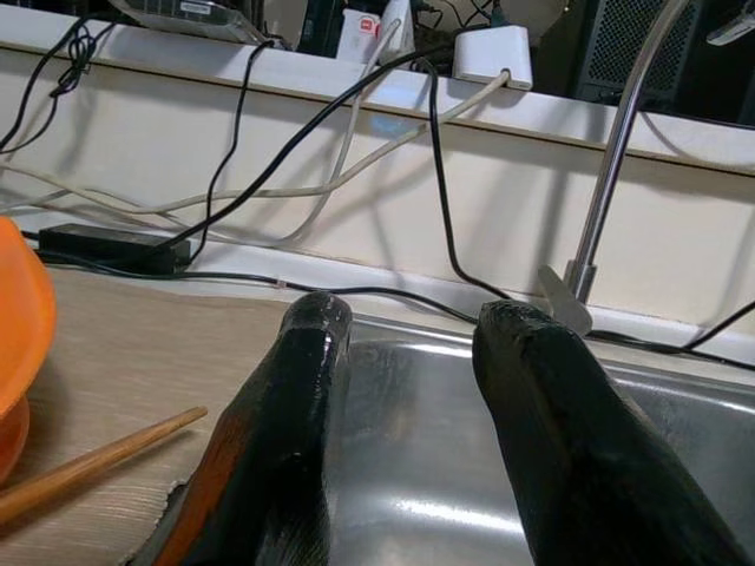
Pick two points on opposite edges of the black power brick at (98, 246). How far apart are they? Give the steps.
Physical size: about 14.1 cm
Edge pixels: (39, 237), (187, 260)
Apparent size = sqrt((187 - 39)^2 + (260 - 237)^2) = 150 px
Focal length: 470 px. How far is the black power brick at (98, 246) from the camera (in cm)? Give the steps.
Distance = focal length * physical size / apparent size = 470 * 14.1 / 150 = 44.2 cm
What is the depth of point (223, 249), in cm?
52.0
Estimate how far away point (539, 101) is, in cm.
44.8
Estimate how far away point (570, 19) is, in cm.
59.2
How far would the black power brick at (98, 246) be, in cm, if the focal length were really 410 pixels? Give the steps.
Distance = focal length * physical size / apparent size = 410 * 14.1 / 150 = 38.5 cm
